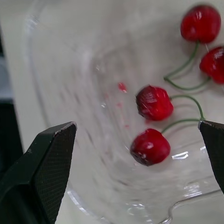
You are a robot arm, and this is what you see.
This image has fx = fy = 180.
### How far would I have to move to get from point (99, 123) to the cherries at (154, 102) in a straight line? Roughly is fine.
6 centimeters

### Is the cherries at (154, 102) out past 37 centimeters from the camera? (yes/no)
no

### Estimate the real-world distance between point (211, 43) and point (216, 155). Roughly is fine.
12 centimeters

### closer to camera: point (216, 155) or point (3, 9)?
point (216, 155)

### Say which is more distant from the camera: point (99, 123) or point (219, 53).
point (99, 123)

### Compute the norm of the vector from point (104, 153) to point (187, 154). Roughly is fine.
8 centimeters

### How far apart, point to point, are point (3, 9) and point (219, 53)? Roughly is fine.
23 centimeters

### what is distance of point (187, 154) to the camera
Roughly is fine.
16 centimeters

